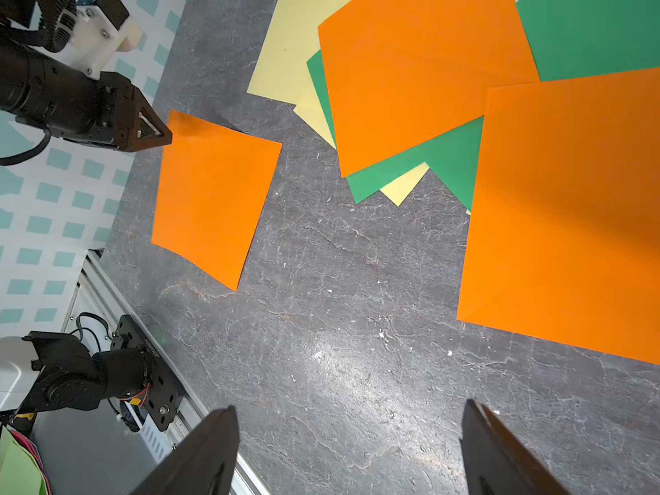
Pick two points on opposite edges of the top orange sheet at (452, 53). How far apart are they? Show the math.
Physical size ≈ 19.5 cm
Edges: (329, 94), (523, 30)
Size in the image = √((523 - 329)² + (94 - 30)²) = 204 px
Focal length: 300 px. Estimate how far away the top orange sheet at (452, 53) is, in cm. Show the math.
Depth = focal length · physical size / size in the image = 300 · 19.5 / 204 = 28.7 cm
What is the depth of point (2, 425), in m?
0.655
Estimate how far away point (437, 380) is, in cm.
26.7
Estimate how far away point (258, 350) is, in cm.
37.2
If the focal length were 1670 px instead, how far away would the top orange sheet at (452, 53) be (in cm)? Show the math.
Depth = focal length · physical size / size in the image = 1670 · 19.5 / 204 = 159.6 cm
